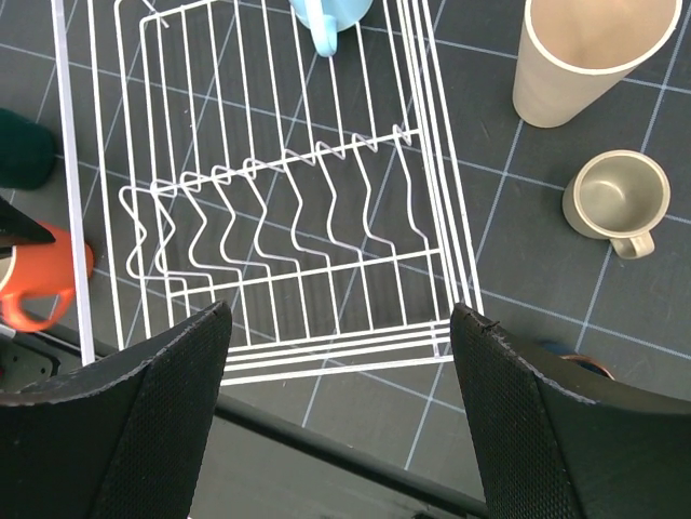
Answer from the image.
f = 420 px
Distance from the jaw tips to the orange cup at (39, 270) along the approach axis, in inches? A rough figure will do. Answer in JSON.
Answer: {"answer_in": 6}
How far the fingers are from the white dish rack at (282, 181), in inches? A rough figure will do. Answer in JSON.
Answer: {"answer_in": 12}
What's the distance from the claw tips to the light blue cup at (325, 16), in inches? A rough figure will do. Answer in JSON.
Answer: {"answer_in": 12}
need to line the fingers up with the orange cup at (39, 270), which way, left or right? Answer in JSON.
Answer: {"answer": "left"}
